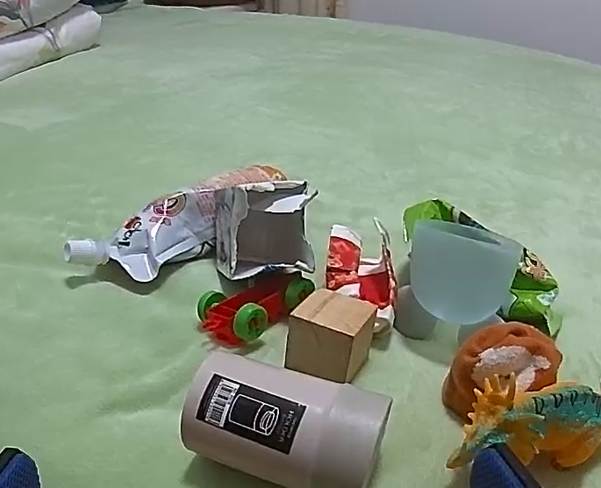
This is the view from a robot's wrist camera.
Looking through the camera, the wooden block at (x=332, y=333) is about 26.5 cm away.
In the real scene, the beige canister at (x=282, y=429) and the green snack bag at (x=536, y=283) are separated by 17.6 cm, point to point.
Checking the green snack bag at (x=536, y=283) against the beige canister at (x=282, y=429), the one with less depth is the beige canister.
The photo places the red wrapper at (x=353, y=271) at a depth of 32.8 cm.
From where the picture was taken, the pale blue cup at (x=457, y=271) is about 28.9 cm away.
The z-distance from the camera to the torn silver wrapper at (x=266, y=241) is 31.9 cm.
